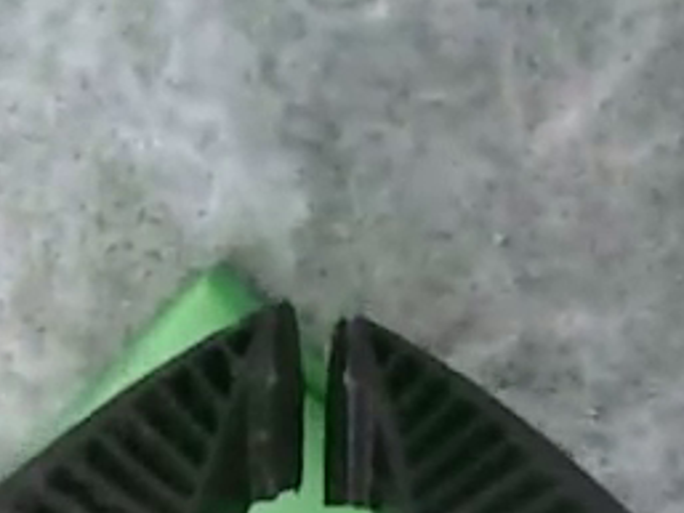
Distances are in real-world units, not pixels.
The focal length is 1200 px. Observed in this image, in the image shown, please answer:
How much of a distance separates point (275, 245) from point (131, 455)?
0.100ft

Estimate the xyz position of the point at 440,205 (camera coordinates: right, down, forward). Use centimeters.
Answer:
(1.0, -0.5, 12.6)

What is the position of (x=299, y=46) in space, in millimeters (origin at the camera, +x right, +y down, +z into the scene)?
(-4, -21, 121)

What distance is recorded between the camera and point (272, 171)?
0.410ft

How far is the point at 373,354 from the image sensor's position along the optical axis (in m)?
0.120

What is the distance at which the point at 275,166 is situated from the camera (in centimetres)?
12.5

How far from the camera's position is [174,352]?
129mm

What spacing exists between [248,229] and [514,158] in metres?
0.029

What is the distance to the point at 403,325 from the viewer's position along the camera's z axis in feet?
0.425

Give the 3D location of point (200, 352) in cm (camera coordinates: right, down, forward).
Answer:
(-1.3, 0.9, 11.6)

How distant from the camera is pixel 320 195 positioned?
126mm

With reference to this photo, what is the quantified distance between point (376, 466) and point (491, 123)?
0.121 ft

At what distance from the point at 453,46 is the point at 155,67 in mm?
30

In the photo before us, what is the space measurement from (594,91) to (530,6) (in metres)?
0.011

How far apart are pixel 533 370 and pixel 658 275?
0.67 inches

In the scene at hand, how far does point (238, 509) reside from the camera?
0.113m

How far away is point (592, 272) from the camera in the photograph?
12.7 cm

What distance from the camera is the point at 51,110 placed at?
0.406 ft
